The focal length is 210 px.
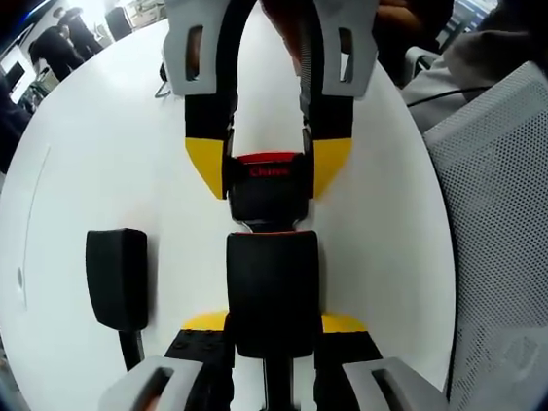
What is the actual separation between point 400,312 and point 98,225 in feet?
0.856

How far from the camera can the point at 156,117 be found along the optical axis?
17.3 centimetres

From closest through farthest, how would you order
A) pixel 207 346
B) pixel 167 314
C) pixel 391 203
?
pixel 207 346 < pixel 167 314 < pixel 391 203

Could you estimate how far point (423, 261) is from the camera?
0.127 m

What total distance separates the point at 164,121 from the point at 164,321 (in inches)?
6.97

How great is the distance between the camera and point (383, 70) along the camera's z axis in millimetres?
201

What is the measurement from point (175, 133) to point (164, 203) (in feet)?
0.218

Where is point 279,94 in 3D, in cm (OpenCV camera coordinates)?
(0.6, -10.5, 17.7)

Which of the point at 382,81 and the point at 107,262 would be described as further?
the point at 382,81

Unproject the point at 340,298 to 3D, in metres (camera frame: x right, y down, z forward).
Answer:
(0.044, 0.061, 0.122)

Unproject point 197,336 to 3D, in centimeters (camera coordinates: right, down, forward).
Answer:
(-3.2, 5.4, 6.9)

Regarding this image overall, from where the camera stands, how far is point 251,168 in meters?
0.119

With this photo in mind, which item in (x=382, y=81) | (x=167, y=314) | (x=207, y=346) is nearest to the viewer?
(x=207, y=346)

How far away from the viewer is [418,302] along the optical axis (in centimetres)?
11.8

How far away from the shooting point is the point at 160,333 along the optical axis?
0.368 feet

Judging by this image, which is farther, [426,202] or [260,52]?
[260,52]

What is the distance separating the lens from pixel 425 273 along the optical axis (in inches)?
4.89

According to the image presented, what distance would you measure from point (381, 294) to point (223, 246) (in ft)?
0.377

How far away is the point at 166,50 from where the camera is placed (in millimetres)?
60

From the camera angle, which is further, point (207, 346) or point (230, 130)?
point (230, 130)

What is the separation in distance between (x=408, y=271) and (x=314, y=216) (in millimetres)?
85

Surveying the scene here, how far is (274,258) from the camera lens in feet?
0.335

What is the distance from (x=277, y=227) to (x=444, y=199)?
17.2 centimetres
